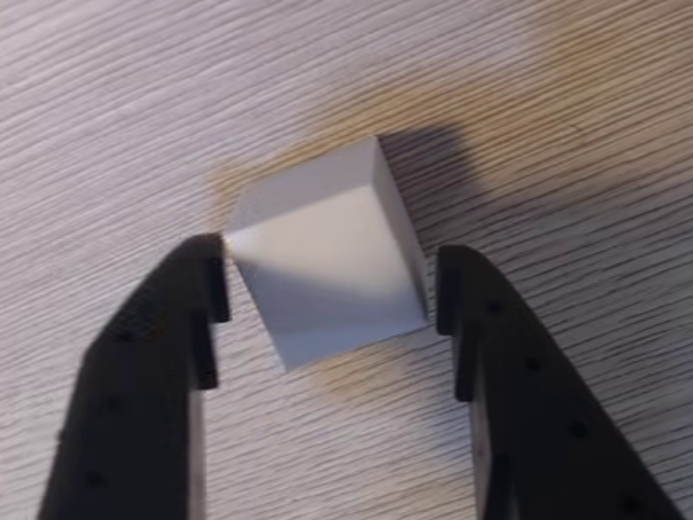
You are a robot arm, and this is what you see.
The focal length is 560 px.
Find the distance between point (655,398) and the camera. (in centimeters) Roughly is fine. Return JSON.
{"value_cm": 15}
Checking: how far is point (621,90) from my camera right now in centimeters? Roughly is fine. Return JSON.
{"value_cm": 14}
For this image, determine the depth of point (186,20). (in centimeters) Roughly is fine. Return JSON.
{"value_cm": 14}
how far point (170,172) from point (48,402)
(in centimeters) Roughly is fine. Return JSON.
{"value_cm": 7}
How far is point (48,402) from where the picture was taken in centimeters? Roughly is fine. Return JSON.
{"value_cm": 16}
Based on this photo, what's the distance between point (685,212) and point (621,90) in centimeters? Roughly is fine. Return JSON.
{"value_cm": 4}
